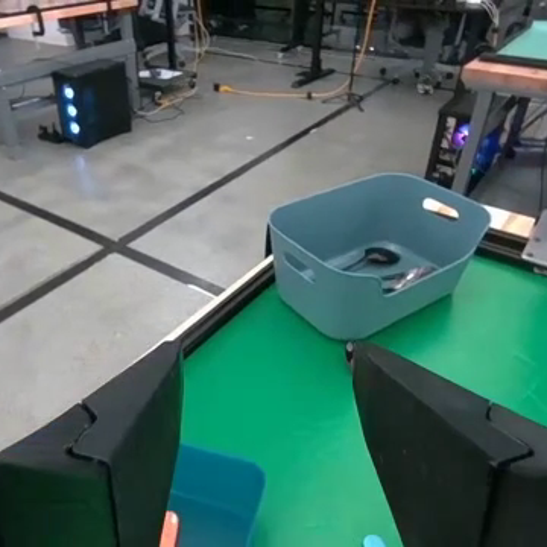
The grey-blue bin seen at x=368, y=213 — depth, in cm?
75 centimetres
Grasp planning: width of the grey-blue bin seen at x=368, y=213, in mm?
292 millimetres
